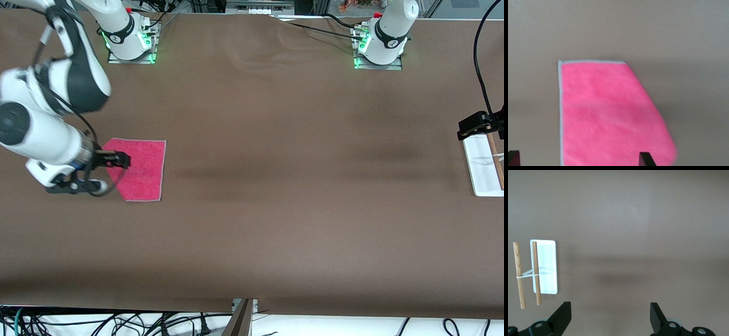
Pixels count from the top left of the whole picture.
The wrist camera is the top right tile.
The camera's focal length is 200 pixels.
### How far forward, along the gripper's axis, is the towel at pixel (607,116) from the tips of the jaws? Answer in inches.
9

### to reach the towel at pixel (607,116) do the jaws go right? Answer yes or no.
yes

